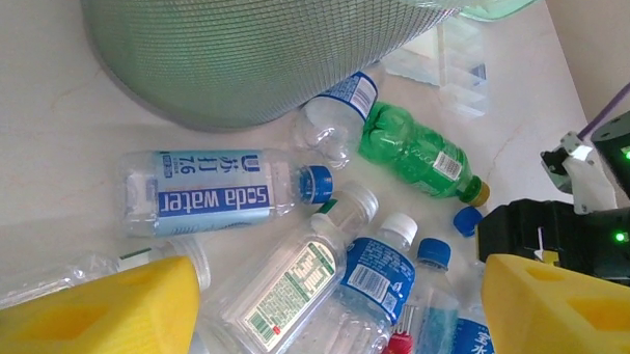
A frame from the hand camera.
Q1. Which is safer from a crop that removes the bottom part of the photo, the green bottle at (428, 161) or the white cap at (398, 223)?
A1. The green bottle.

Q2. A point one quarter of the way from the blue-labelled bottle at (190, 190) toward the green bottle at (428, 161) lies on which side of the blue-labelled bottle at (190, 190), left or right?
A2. Right.

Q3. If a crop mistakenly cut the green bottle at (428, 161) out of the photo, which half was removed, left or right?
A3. Right.

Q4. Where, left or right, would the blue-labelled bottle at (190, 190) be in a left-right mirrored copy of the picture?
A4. Right.

